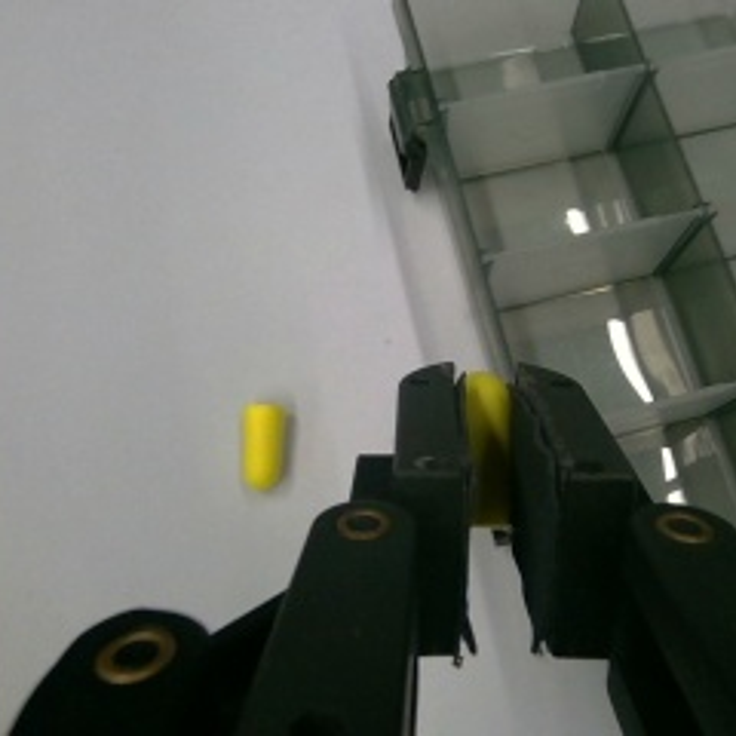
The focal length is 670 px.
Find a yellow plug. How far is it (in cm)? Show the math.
Pixel: (489, 446)
Opposite edges: (487, 372), (487, 525)
Size in pixels = 525 - 372 = 153 px
True size ≈ 2.1 cm
Distance from the camera = focal length × true size / size in pixels = 670 × 2.1 / 153 = 9.2 cm
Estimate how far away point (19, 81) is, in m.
0.242
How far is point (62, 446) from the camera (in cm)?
20.5
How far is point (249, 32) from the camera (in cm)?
24.9
